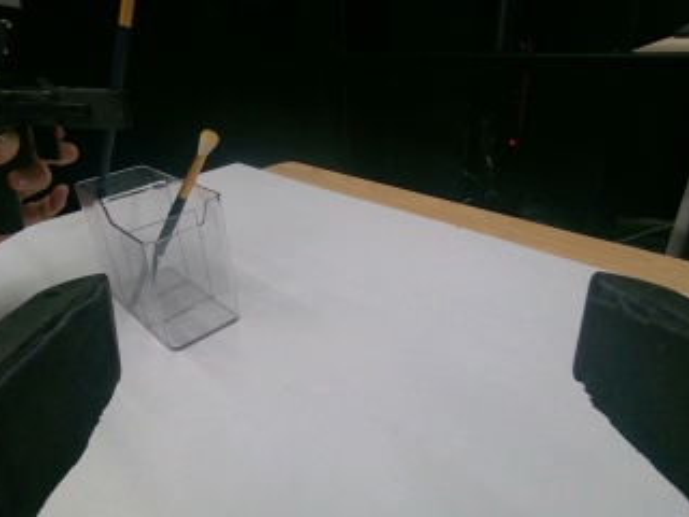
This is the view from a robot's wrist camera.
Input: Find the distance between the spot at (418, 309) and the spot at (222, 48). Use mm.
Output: 1008 mm.
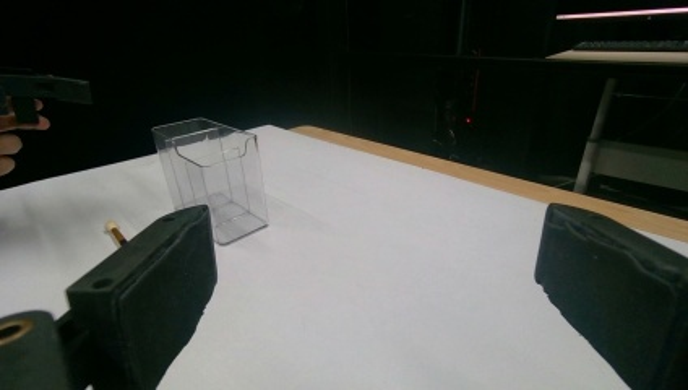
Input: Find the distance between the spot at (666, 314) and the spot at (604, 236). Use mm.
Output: 17 mm.
